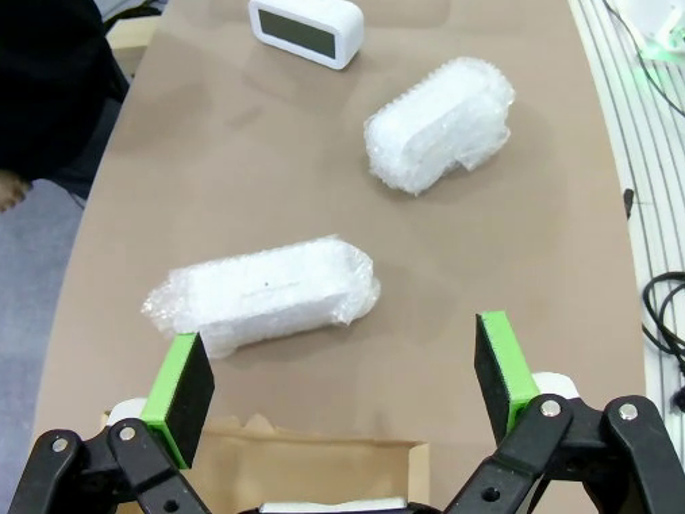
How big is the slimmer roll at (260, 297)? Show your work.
Physical size ≈ 17.3 cm
Edge pixels: (155, 324), (371, 270)
Size in pixels = √((371 - 155)² + (324 - 270)²) = 223 px
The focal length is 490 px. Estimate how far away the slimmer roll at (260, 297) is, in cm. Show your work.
Distance = focal length × physical size / size in pixels = 490 × 17.3 / 223 = 38.0 cm
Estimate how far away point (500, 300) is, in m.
0.438
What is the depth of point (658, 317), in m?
0.521
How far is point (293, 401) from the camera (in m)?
0.405
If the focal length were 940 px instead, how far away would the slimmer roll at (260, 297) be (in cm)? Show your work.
Distance = focal length × physical size / size in pixels = 940 × 17.3 / 223 = 72.9 cm
